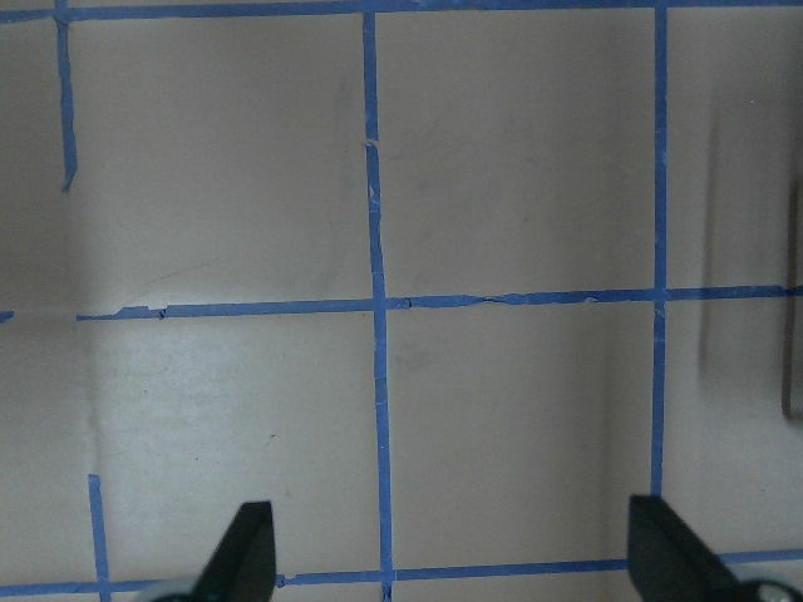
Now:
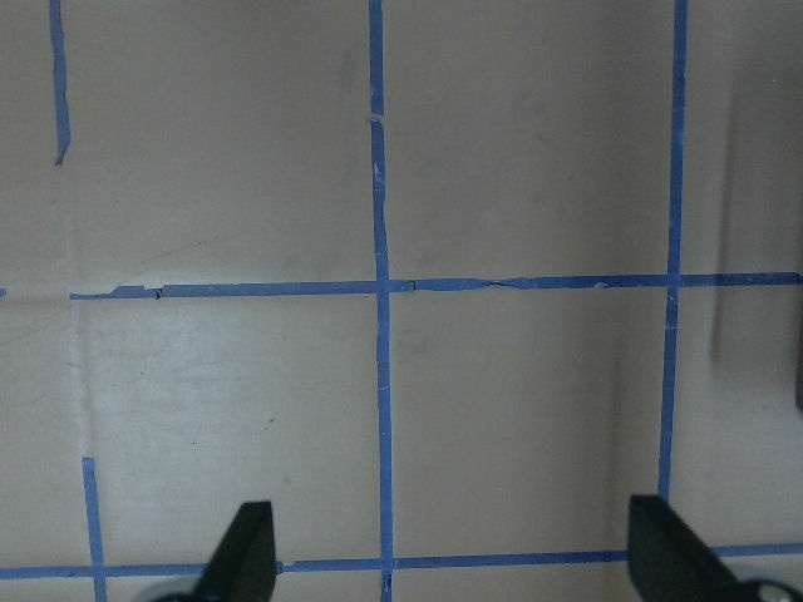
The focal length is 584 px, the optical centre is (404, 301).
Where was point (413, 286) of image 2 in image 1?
[408, 303]
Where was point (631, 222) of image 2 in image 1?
[618, 239]
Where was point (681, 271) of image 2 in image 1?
[668, 285]
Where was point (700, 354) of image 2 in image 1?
[688, 365]
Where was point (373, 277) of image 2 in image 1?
[370, 295]
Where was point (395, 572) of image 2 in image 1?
[395, 584]
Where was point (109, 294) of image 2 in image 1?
[114, 315]
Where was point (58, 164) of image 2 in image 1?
[65, 191]
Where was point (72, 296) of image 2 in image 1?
[78, 317]
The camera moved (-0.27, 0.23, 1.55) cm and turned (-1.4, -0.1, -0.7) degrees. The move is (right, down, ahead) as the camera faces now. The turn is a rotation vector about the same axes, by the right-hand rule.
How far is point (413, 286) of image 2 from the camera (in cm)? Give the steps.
Match in image 1: (408, 303)
Lens distortion: small
Without the rotation = (408, 303) rotated by (1.4, 0.1, 0.7) degrees = (409, 289)
Parallax in x = 409 - 413 = -4 px, too small to triangulate
Estimated depth: about 47.0 cm
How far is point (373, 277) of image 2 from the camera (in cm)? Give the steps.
Match in image 1: (370, 295)
Lens distortion: small
Without the rotation = (370, 295) rotated by (1.4, 0.1, 0.7) degrees = (371, 280)
Parallax in y = 280 - 277 = 3 px, too small to triangulate
Estimated depth: about 46.9 cm
